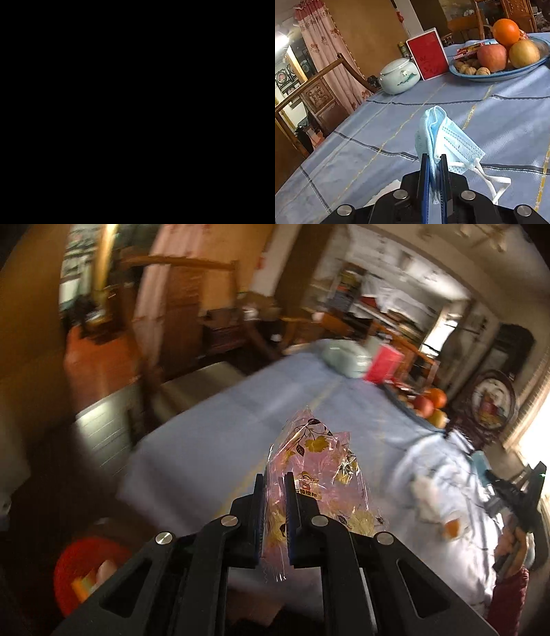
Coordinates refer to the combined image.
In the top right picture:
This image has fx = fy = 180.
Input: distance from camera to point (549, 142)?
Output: 19.3 cm or so.
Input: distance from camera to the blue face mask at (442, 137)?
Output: 13.4 cm or so.
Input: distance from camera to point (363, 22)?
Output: 202.9 cm or so.
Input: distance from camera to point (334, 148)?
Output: 46.9 cm or so.
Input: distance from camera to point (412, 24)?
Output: 244.4 cm or so.
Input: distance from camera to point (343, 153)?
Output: 43.0 cm or so.
